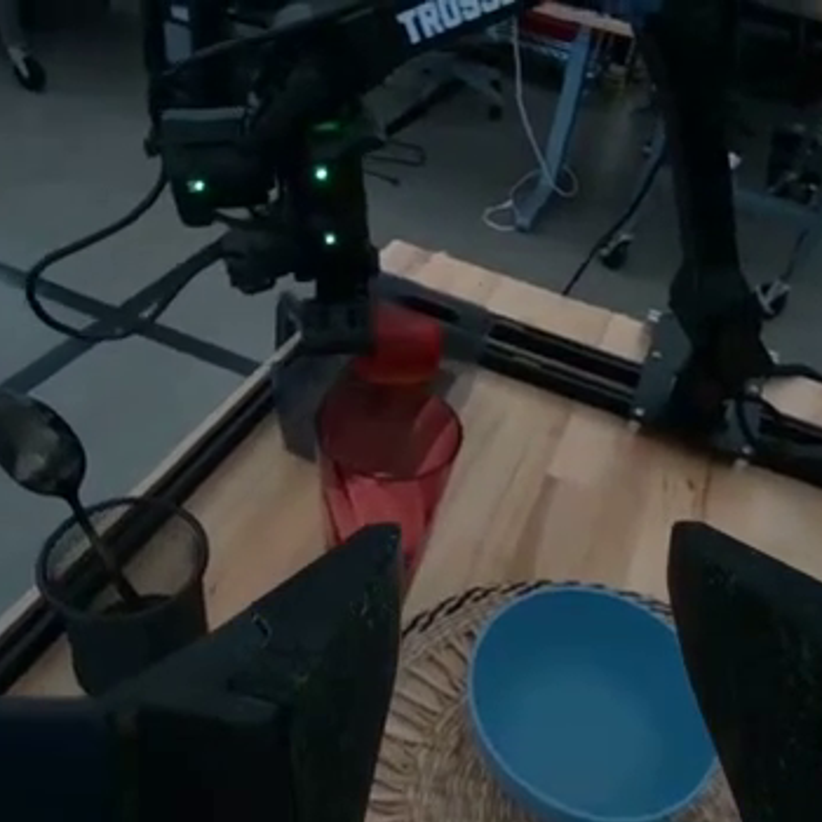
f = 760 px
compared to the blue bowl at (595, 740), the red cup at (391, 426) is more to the left in this shot.
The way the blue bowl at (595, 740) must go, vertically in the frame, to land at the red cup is up.
